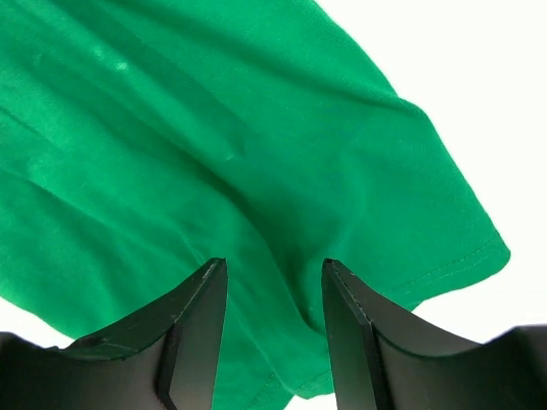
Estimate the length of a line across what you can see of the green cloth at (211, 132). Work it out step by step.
True size ~ 16.4 cm
Edges: (31, 312), (328, 16)
Size in pixels = sqrt((328 - 31)**2 + (312 - 16)**2) = 419 px
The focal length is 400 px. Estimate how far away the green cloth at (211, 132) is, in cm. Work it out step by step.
Depth = focal length * true size / size in pixels = 400 * 16.4 / 419 = 15.7 cm
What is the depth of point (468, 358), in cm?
3.9
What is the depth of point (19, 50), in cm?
12.8
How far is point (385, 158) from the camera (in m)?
0.172
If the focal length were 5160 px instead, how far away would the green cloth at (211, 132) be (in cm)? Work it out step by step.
Depth = focal length * true size / size in pixels = 5160 * 16.4 / 419 = 202.0 cm
